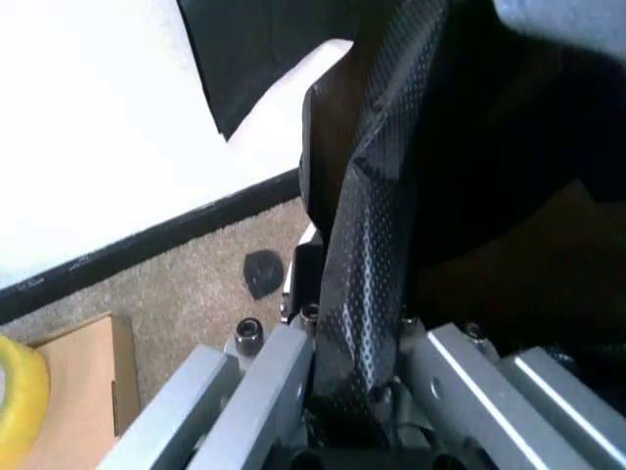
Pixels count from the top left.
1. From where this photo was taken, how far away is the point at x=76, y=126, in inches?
Measured from the camera, the point at x=76, y=126 is 12.7 inches away.
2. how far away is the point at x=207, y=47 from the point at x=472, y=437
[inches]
The distance separating the point at x=472, y=437 and the point at x=207, y=47 is roughly 10.7 inches.
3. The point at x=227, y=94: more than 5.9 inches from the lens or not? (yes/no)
yes
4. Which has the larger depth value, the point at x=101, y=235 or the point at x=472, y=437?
In this photo, of the point at x=101, y=235 and the point at x=472, y=437, the more distant one is the point at x=101, y=235.
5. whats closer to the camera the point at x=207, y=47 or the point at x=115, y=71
Between the point at x=115, y=71 and the point at x=207, y=47, the nearer to the camera turns out to be the point at x=207, y=47.
